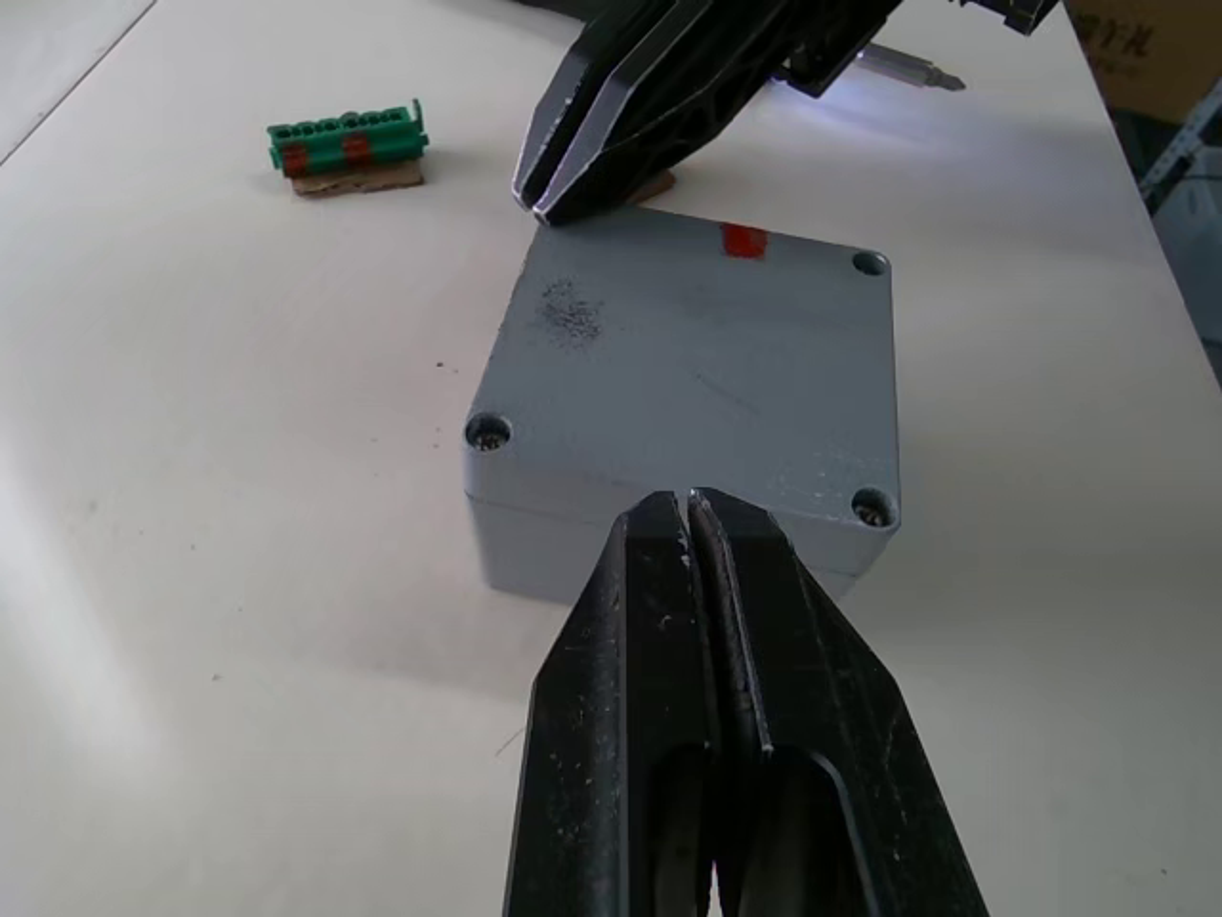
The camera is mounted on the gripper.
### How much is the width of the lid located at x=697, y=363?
roughly 7.6cm

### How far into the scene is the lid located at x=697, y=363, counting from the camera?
roughly 14.2cm

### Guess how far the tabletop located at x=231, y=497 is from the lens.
roughly 18.1cm

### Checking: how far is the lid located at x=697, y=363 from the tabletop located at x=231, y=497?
roughly 11.8cm

